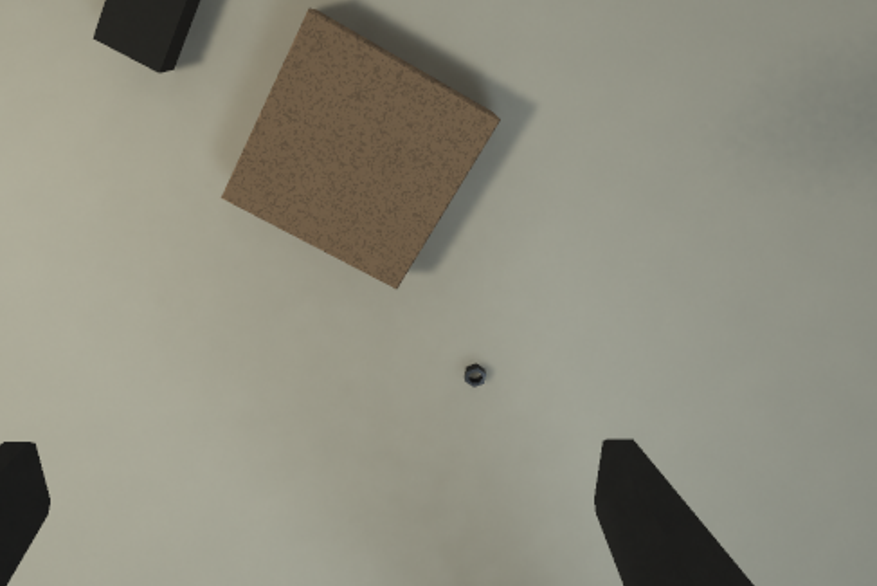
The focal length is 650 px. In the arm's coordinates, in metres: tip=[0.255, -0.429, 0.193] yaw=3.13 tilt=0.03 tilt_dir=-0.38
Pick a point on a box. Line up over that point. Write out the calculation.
Box: pixel (357, 150)
Spot straight below the gripper: (369, 183)
Offset right in the picture ≈ -0.004 m
Offset up in the picture ≈ 0.013 m
Picture right, in the arm's axes = (cos(yaw), sin(yaw)) = (cos(3.13), sin(3.13)) = (-1.000, 0.012)
Picture up, in the arm's axes = (-sin(yaw), cos(yaw)) = (-0.012, -1.000)
Move = offset right * picture right + offset up * picture up = -0.004 * (-1.000, 0.012) + 0.013 * (-0.012, -1.000) = (0.004, -0.013) m
Goal = tip + move = (0.255, -0.429) + (0.004, -0.013) = (0.259, -0.442) m
Length of the move = sqrt(0.004^2 + (-0.013)^2) = 0.014 m
Lined up before moving (within 0.02 m)? 0.014 < 0.02, so yes
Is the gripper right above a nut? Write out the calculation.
Nut: pixel (474, 381)
Spot straight below the gripper: (369, 183)
Offset right in the picture ≈ 0.050 m
Offset up in the picture ≈ -0.105 m
Picture right, in the arm's axes = (cos(yaw), sin(yaw)) = (cos(3.13), sin(3.13)) = (-1.000, 0.012)
Picture up, in the arm's axes = (-sin(yaw), cos(yaw)) = (-0.012, -1.000)
Move = offset right * picture right + offset up * picture up = 0.050 * (-1.000, 0.012) + (-0.105) * (-0.012, -1.000) = (-0.049, 0.106) m
Goal = tip + move = (0.255, -0.429) + (-0.049, 0.106) = (0.206, -0.323) m
Length of the move = sqrt((-0.049)^2 + 0.106^2) = 0.117 m
Lined up (within 0.02 m)? 0.117 >= 0.02, so no
